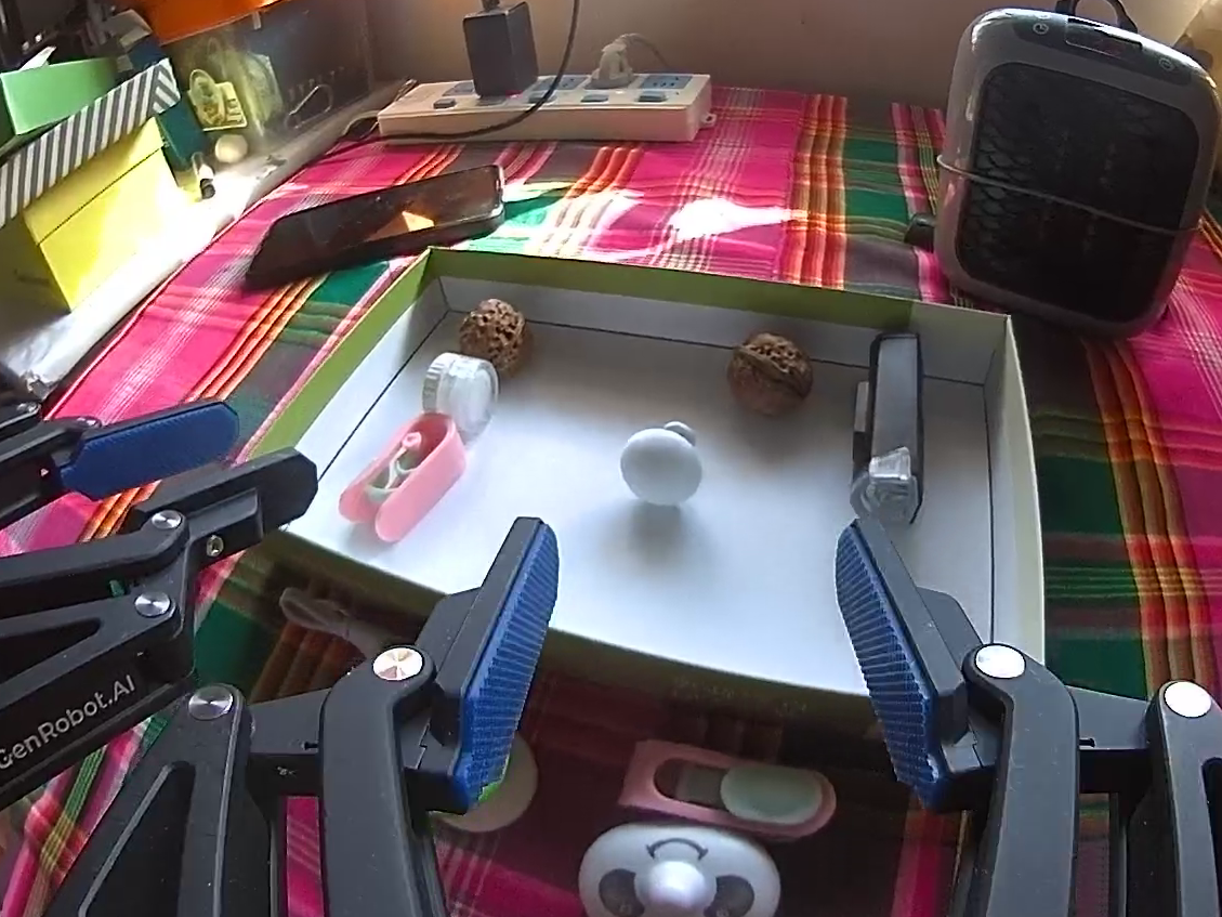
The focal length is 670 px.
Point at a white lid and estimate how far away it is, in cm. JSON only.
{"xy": [458, 389], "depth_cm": 22.3}
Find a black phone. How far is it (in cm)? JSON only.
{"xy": [446, 208], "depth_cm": 35.1}
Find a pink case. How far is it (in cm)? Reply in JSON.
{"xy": [439, 468], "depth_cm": 21.2}
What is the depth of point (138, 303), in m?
0.35
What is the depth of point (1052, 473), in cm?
21.5
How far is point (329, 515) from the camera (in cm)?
20.8
